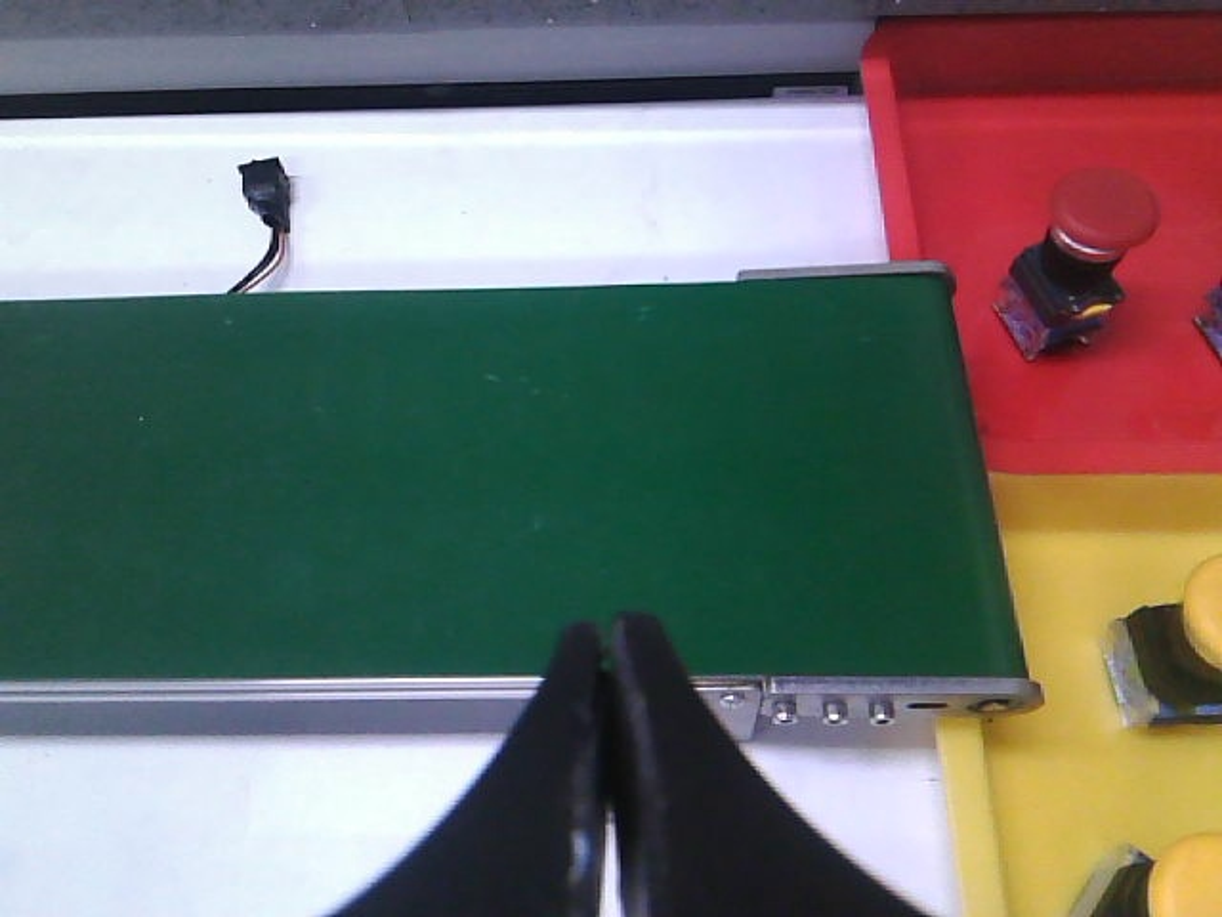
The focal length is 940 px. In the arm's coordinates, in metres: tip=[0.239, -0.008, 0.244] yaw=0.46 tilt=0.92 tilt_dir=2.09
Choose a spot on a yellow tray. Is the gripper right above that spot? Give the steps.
Yellow tray: at (1054, 784)
Spot straight below the gripper: (680, 879)
Gap right in the image ≈ 0.126 m
Gap up in the image ≈ 0.036 m
Image right, in the arm's axes = (cos(yaw), sin(yaw)) = (cos(0.46), sin(0.46)) = (0.896, 0.444)
Image up, in the arm's axes = (-sin(yaw), cos(yaw)) = (-0.444, 0.896)
Move = gap right × image right + gap up × image up = 0.126 × (0.896, 0.444) + 0.036 × (-0.444, 0.896) = (0.097, 0.088) m
Target = tip + move = (0.239, -0.008) + (0.097, 0.088) = (0.336, 0.080) m
Distance to move = √(0.097² + 0.088²) = 0.131 m
Lined up (within 0.02 m)? 0.131 ≥ 0.02, so no
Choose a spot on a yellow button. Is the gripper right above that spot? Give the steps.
Yellow button: at (1203, 593)
Spot straight below the gripper: (680, 879)
Gap right in the image ≈ 0.156 m
Gap up in the image ≈ 0.072 m
Image right, in the arm's axes = (cos(yaw), sin(yaw)) = (cos(0.46), sin(0.46)) = (0.896, 0.444)
Image up, in the arm's axes = (-sin(yaw), cos(yaw)) = (-0.444, 0.896)
Move = gap right × image right + gap up × image up = 0.156 × (0.896, 0.444) + 0.072 × (-0.444, 0.896) = (0.108, 0.134) m
Target = tip + move = (0.239, -0.008) + (0.108, 0.134) = (0.347, 0.126) m
Distance to move = √(0.108² + 0.134²) = 0.172 m
Lined up (within 0.02 m)? 0.172 ≥ 0.02, so no
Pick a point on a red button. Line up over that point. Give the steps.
Red button: at (1104, 209)
Spot straight below the gripper: (680, 879)
Gap right in the image ≈ 0.166 m
Gap up in the image ≈ 0.217 m
Image right, in the arm's axes = (cos(yaw), sin(yaw)) = (cos(0.46), sin(0.46)) = (0.896, 0.444)
Image up, in the arm's axes = (-sin(yaw), cos(yaw)) = (-0.444, 0.896)
Move = gap right × image right + gap up × image up = 0.166 × (0.896, 0.444) + 0.217 × (-0.444, 0.896) = (0.052, 0.268) m
Target = tip + move = (0.239, -0.008) + (0.052, 0.268) = (0.291, 0.260) m
Distance to move = √(0.052² + 0.268²) = 0.273 m
Lined up before the move (within 0.02 m)? 0.273 ≥ 0.02, so no
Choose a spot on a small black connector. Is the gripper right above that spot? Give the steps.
Small black connector: at (264, 182)
Spot straight below the gripper: (680, 879)
Gap right in the image ≈ -0.189 m
Gap up in the image ≈ 0.322 m
Image right, in the arm's axes = (cos(yaw), sin(yaw)) = (cos(0.46), sin(0.46)) = (0.896, 0.444)
Image up, in the arm's axes = (-sin(yaw), cos(yaw)) = (-0.444, 0.896)
Move = gap right × image right + gap up × image up = -0.189 × (0.896, 0.444) + 0.322 × (-0.444, 0.896) = (-0.312, 0.205) m
Target = tip + move = (0.239, -0.008) + (-0.312, 0.205) = (-0.073, 0.197) m
Distance to move = √((-0.312)² + 0.205²) = 0.373 m
Lined up (within 0.02 m)? 0.373 ≥ 0.02, so no
